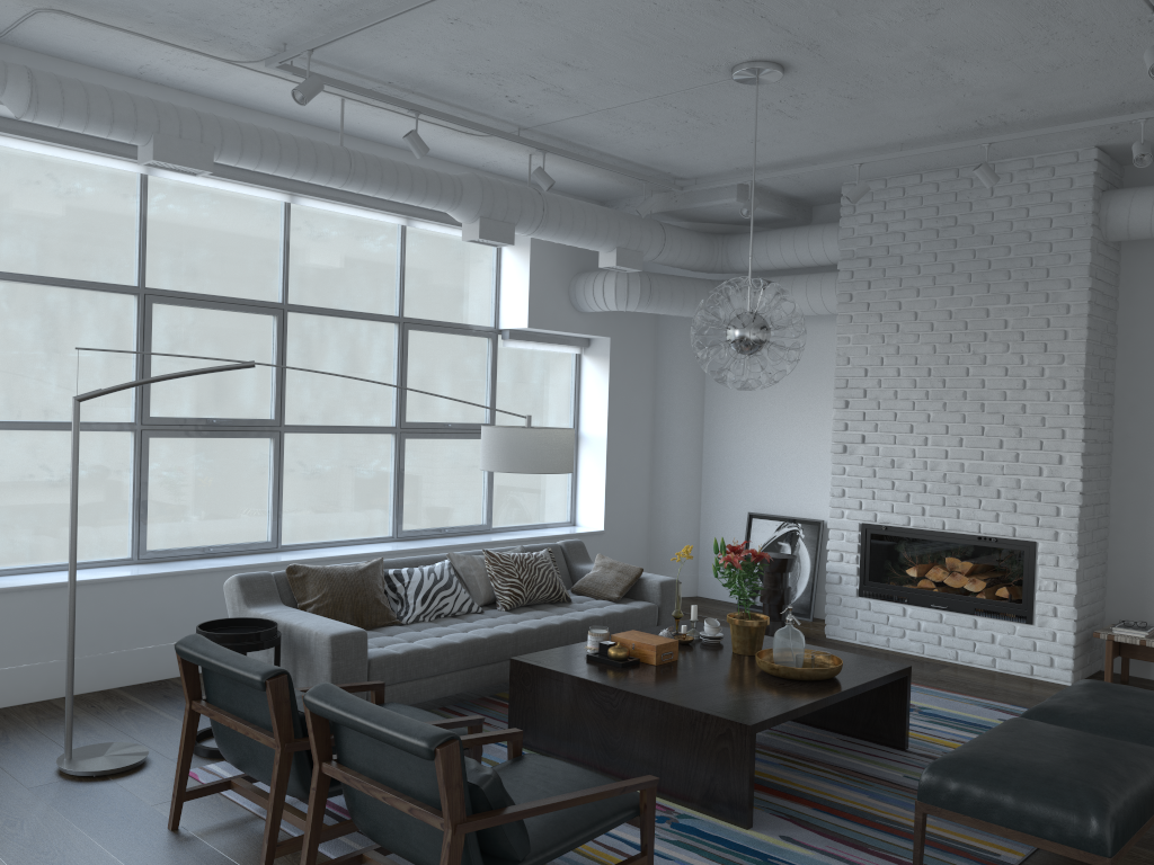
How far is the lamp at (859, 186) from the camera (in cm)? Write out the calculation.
Edges: (862, 163), (842, 192)
Physical size ~ 21.6 cm
Apparent size = sqrt((862 - 842)**2 + (192 - 163)**2) = 35 px
Focal length ~ 1000 px
Depth = focal length * physical size / apparent size = 1000 * 21.6 / 35 = 617.1 cm
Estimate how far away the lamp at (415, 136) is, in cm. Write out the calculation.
Edges: (416, 114), (428, 152)
Physical size ~ 21.6 cm
Apparent size = sqrt((428 - 416)**2 + (152 - 114)**2) = 40 px
Depth = focal length * physical size / apparent size = 1000 * 21.6 / 40 = 540.0 cm
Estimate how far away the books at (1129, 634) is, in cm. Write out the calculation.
Edges: (1112, 631), (1149, 635)
Physical size ~ 22.1 cm
Apparent size = sqrt((1149 - 1112)**2 + (635 - 631)**2) = 37 px
Depth = focal length * physical size / apparent size = 1000 * 22.1 / 37 = 597.3 cm
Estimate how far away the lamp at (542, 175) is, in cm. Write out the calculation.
Edges: (543, 151), (554, 184)
Physical size ~ 21.8 cm
Apparent size = sqrt((554 - 543)**2 + (184 - 151)**2) = 35 px
Depth = focal length * physical size / apparent size = 1000 * 21.8 / 35 = 622.9 cm
